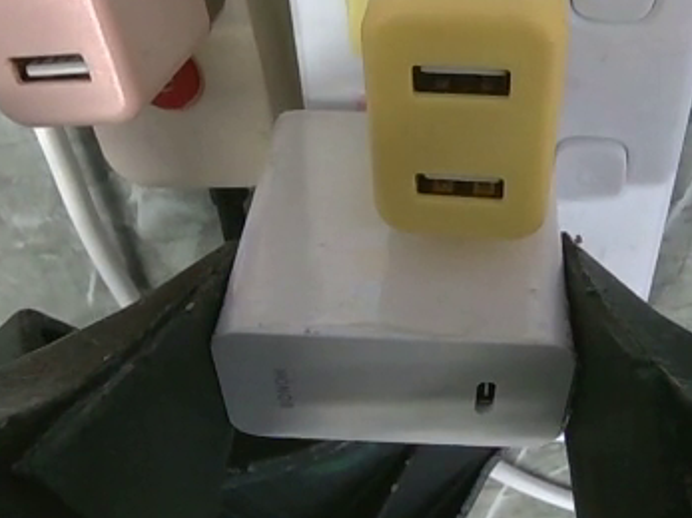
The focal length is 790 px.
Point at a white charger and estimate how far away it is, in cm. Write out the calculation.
Location: (365, 329)
Edge pixels: (234, 270), (560, 286)
Size in the image = sqrt((560 - 234)^2 + (286 - 270)^2) = 326 px
Physical size: about 5.2 cm
Distance from the camera = focal length * physical size / size in the image = 790 * 5.2 / 326 = 12.6 cm
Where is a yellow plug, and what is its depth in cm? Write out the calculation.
Location: (463, 40)
Edge pixels: (363, 52), (564, 56)
Size in the image = sqrt((564 - 363)^2 + (56 - 52)^2) = 201 px
Physical size: about 2.7 cm
Distance from the camera = focal length * physical size / size in the image = 790 * 2.7 / 201 = 10.6 cm
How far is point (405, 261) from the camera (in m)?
0.127
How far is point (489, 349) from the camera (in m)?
0.116
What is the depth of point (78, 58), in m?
0.121
